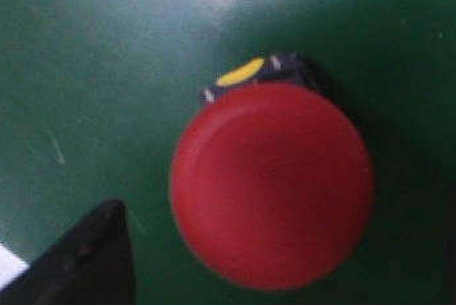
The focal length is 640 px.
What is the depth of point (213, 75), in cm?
19.4
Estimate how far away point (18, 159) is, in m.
0.20
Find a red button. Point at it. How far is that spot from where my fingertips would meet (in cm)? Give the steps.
Where the fingertips would meet: at (297, 244), depth ~ 11.7 cm
Red button: at (272, 168), depth ~ 13.6 cm
Ahead = object depth - fingertip depth = 13.6 - 11.7 = 1.9 cm
Right of the fingertips ~ -0.5 cm
Down from the fingertips ~ -1.1 cm
Distance = sqrt(ahead**2 + right**2 + down**2) = sqrt(1.9**2 + (-0.5)**2 + (-1.1)**2) = 2.3 cm
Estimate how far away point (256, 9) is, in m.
0.19
